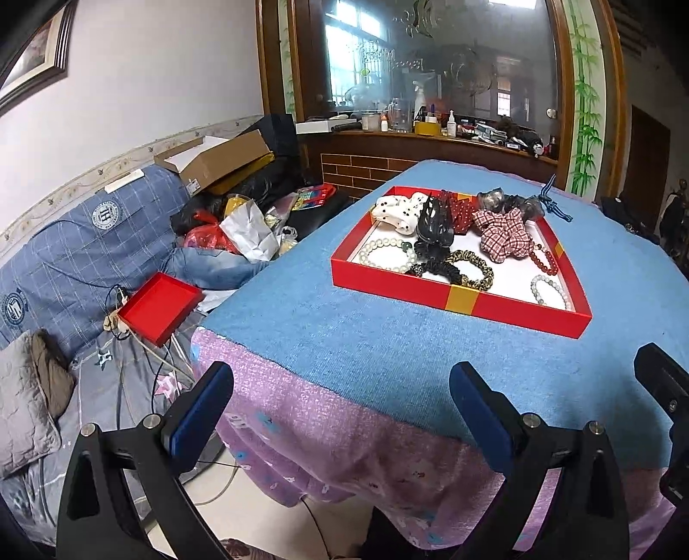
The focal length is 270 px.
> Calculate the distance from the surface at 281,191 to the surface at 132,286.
75.3 centimeters
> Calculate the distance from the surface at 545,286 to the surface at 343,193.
107.0 centimeters
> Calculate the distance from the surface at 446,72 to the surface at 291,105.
88.0 centimeters
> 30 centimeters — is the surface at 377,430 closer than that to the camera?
yes
